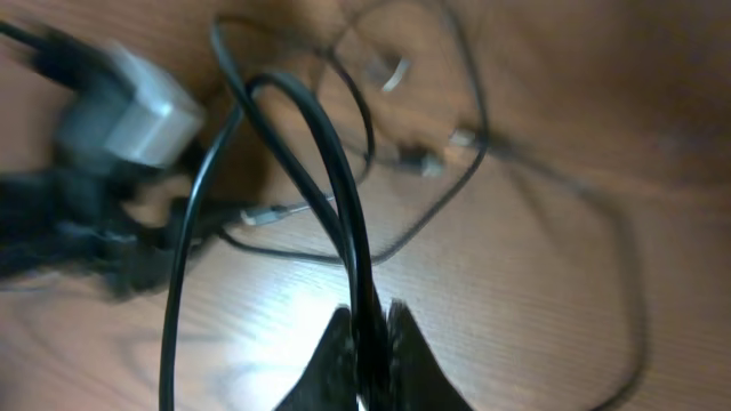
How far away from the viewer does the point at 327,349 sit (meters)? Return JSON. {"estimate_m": 0.068}
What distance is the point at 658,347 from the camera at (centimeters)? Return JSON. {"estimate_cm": 24.7}
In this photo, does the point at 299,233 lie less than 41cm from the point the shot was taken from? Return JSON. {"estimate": true}
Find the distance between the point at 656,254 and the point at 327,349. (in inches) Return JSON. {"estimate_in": 10.6}
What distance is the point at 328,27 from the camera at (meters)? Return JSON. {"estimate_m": 0.281}
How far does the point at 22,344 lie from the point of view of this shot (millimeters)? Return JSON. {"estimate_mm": 342}
